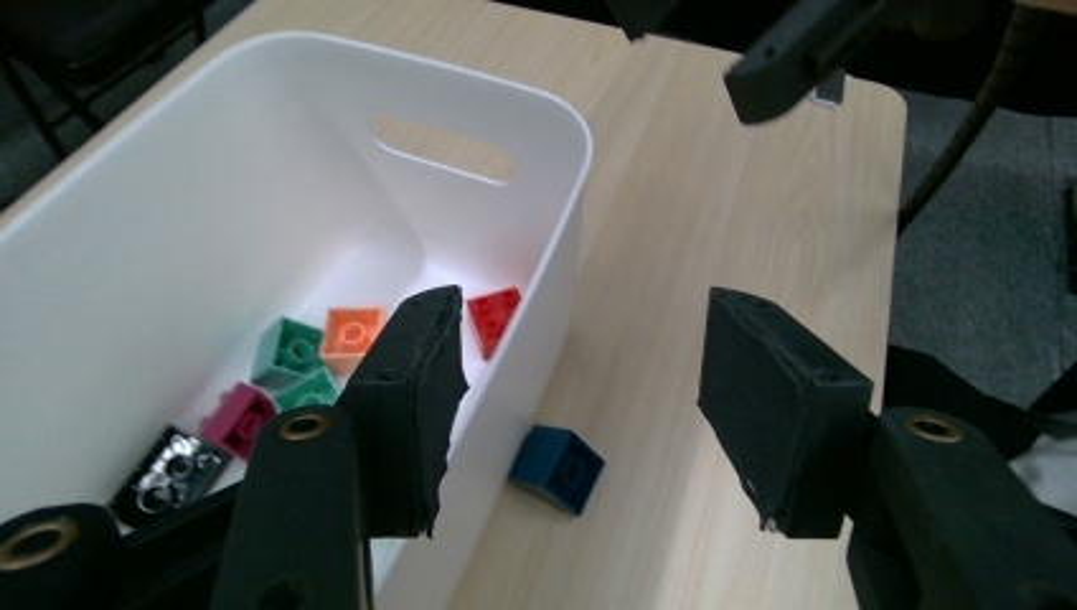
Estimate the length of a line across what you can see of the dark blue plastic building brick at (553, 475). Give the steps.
Actual span ≈ 3.4 cm
Opposite edges: (541, 500), (573, 436)
Span in the image = √((573 - 541)² + (500 - 436)²) = 72 px
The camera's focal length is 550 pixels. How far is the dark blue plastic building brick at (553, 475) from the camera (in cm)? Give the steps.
Distance from the camera = focal length × actual span / span in the image = 550 × 3.4 / 72 = 26.0 cm
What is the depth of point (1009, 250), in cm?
111.8
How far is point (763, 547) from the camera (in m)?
0.272
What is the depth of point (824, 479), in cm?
7.6
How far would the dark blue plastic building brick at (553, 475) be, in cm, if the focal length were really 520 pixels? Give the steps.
Distance from the camera = focal length × actual span / span in the image = 520 × 3.4 / 72 = 24.6 cm
